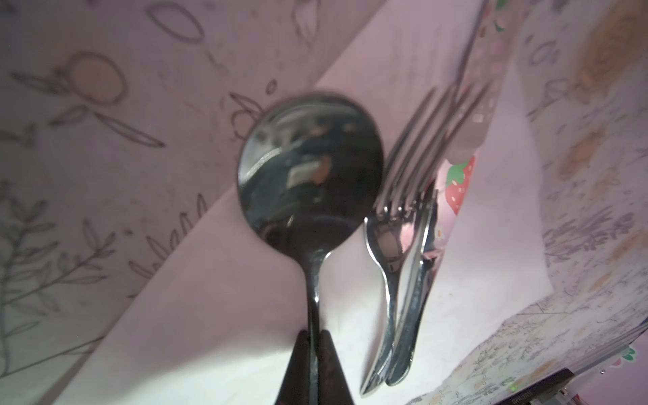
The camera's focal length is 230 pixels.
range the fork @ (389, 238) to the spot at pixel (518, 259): 0.09 m
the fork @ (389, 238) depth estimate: 0.08 m
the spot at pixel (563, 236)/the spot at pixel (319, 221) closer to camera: the spot at pixel (319, 221)
